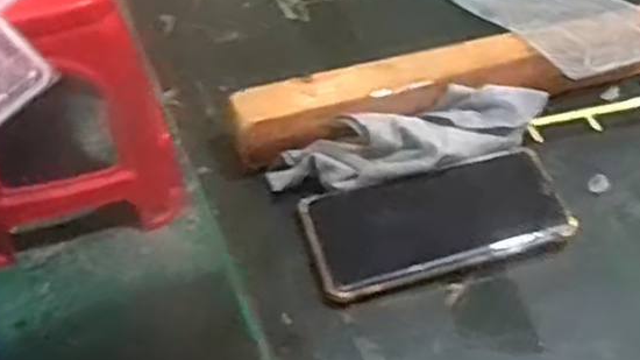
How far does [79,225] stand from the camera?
4.761 feet

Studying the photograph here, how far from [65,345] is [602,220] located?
980 mm

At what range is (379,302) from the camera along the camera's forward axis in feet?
1.598

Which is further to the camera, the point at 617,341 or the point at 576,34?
the point at 576,34

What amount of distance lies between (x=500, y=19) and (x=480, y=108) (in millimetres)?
108

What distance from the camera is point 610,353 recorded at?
0.480 m

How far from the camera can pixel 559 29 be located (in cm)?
60.0

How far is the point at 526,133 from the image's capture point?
57.7 cm

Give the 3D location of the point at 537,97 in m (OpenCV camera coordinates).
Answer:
(0.152, -0.057, 0.562)

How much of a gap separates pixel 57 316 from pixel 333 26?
87.1cm

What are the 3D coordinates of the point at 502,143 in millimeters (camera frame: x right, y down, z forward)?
(123, -24, 548)

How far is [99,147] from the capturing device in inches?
63.30

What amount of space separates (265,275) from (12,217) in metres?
1.037

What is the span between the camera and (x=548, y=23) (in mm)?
608

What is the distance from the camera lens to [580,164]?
1.823 feet

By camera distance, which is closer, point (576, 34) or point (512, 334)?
point (512, 334)

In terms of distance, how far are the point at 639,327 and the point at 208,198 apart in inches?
11.10

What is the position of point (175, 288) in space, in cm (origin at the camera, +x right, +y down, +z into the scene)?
(-22.9, 17.2, 138.4)

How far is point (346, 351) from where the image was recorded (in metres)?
0.468

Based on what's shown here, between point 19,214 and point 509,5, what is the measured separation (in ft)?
3.375

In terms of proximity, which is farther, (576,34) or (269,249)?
(576,34)
